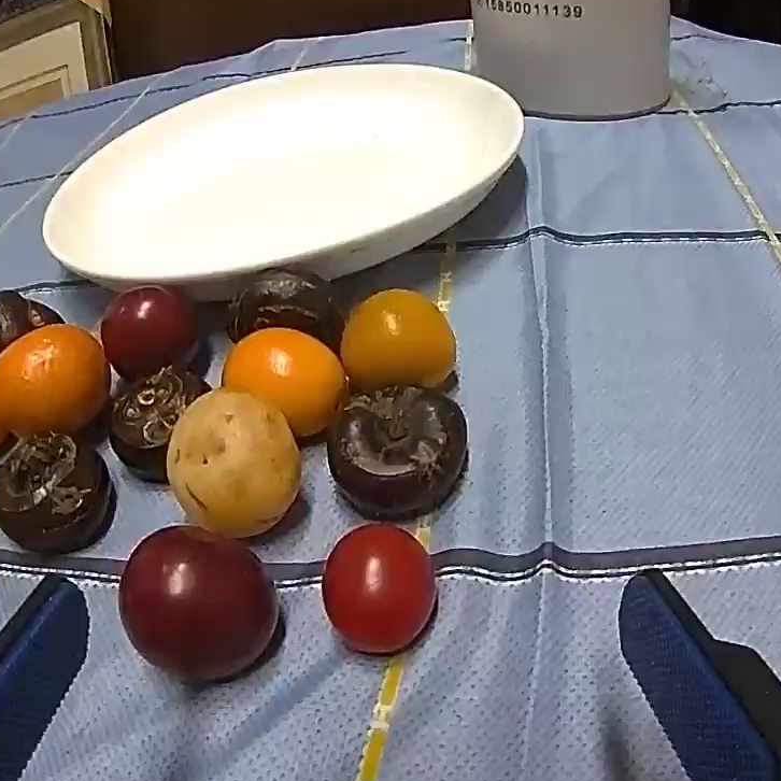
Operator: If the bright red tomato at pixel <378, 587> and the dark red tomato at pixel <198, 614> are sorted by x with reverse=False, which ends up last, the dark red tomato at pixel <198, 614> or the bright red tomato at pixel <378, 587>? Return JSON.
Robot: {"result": "the bright red tomato"}
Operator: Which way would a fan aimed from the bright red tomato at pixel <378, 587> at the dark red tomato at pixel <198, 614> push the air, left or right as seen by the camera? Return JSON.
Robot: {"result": "left"}
